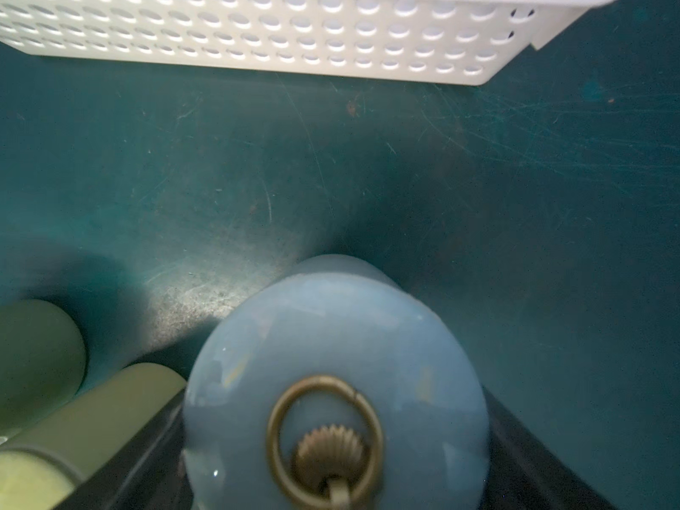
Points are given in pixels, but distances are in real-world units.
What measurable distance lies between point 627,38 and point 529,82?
2.38 inches

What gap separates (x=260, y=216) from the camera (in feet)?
0.627

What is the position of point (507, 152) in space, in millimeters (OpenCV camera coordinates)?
(105, -61, 188)

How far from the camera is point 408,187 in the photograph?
0.190 meters

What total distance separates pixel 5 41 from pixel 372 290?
0.939ft

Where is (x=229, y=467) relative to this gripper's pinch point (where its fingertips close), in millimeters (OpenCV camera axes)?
(-20, 1, -27)

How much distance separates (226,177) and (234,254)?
5.0cm

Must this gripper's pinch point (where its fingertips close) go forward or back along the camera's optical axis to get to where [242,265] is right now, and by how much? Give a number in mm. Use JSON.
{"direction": "forward", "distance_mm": 97}

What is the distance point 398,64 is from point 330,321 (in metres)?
0.154

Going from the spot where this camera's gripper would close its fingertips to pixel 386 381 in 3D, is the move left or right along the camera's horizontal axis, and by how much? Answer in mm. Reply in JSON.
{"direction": "right", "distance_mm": 18}

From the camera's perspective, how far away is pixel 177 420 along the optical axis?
8.1 centimetres

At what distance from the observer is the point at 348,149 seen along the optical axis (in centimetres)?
18.8

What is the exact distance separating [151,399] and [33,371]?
0.074 metres

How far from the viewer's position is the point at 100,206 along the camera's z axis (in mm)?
190

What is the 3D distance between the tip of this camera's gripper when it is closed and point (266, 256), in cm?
11.6

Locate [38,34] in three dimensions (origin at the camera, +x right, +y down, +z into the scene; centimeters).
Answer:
(-18.8, -12.8, 15.8)

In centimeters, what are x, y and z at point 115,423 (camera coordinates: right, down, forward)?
(-11.7, 8.1, 14.2)

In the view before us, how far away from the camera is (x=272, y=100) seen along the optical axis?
18.5 centimetres

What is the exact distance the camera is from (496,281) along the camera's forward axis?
195 millimetres

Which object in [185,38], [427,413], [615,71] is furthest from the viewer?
[615,71]

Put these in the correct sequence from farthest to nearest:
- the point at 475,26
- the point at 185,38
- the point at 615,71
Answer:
1. the point at 615,71
2. the point at 185,38
3. the point at 475,26

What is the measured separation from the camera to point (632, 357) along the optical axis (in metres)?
0.198

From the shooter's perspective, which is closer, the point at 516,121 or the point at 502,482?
the point at 502,482

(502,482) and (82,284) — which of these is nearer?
(502,482)

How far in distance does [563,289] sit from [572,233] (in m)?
0.034

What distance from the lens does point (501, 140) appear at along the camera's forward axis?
0.615ft

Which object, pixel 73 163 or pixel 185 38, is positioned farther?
pixel 73 163
